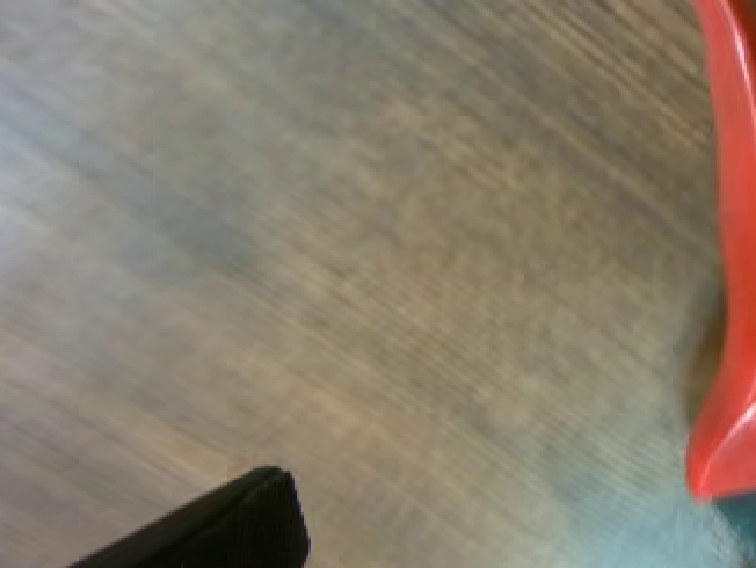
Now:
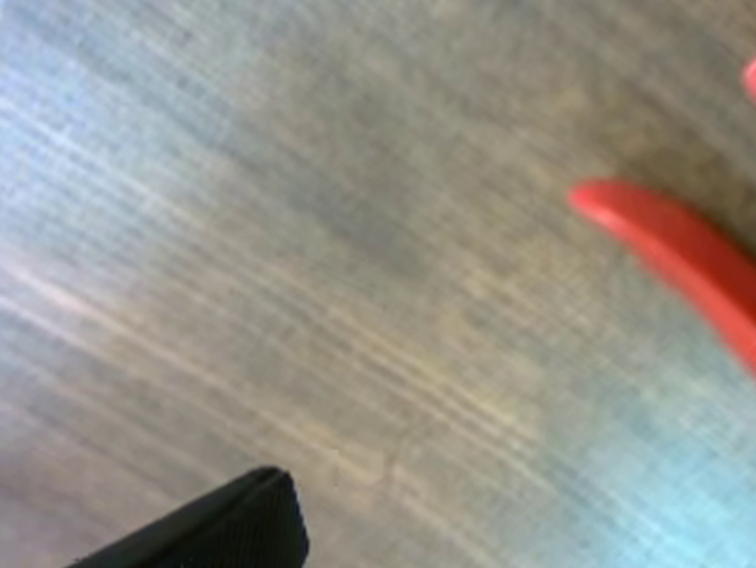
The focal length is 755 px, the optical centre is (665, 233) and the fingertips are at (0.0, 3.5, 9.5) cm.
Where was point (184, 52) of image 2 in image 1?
[20, 67]
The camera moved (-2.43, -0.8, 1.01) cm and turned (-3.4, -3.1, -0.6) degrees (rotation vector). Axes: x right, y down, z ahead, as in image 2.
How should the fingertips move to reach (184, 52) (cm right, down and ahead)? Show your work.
Same point in image 1: (20, 67)
Lens distortion: small
With the camera's turn undone = (20, 67) rotated by (3.4, 3.1, 0.6) degrees = (81, 21)
Disparity in x = 81 - 184 = -103 px
Pixels from centre = 81 - 665 = -584 px
Depth = (focal length · move right - pixels from centre · move ahead) / disparity = (755 · (-2.43) - (-584) · 1.01) / (-103) = (-1834.65 - (-589.84)) / (-103) = -1244.81 / (-103) = 12.1 cm
Right of the camera = (x - centre x) · depth / focal length = (184 - 665) · 12.1 / 755 = -7.7 cm
Down from the camera = (y - centre y) · depth / focal length = (52 - 233) · 12.1 / 755 = -2.9 cm
From the fingertips = (right, down, depth) - fingertips = (-7.7, -2.9, 12.1) - (0.0, 3.5, 9.5) = (-7.7, -6.4, 2.6) cm
Is that point where the fingertips would close? no
